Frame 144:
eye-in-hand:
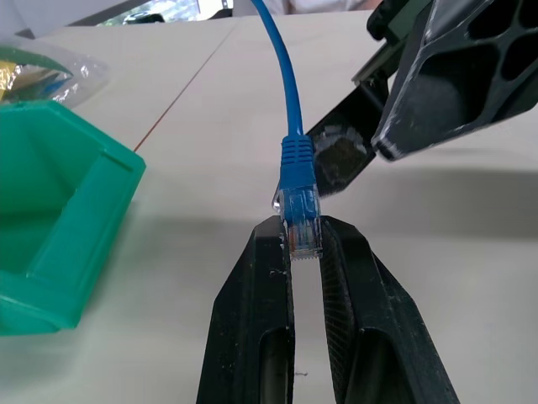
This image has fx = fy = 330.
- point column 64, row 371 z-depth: 15.8 cm.
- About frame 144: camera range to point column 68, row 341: 16.9 cm.
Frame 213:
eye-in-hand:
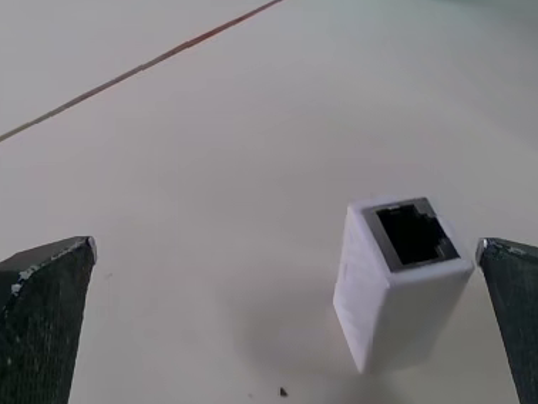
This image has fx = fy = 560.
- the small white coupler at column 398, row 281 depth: 10.2 cm.
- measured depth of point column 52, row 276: 7.9 cm.
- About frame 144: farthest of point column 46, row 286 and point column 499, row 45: Point column 46, row 286.
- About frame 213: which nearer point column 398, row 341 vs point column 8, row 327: Point column 8, row 327.
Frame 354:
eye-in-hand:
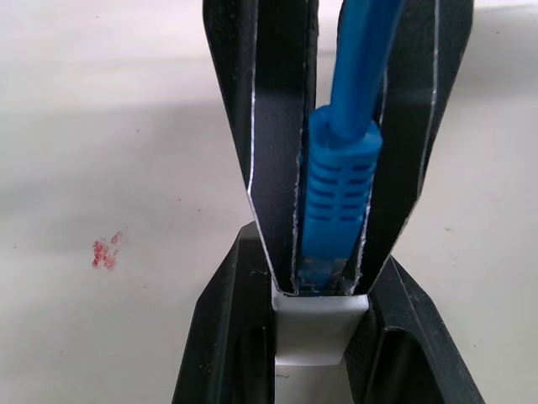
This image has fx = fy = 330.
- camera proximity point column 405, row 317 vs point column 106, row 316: Point column 405, row 317.
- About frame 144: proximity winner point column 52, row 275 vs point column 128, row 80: Point column 52, row 275.
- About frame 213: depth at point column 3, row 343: 6.3 cm.
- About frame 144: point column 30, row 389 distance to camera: 15.3 cm.
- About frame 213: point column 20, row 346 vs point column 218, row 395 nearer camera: Point column 20, row 346.
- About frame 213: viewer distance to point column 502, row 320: 9.6 cm.
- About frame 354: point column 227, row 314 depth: 6.0 cm.
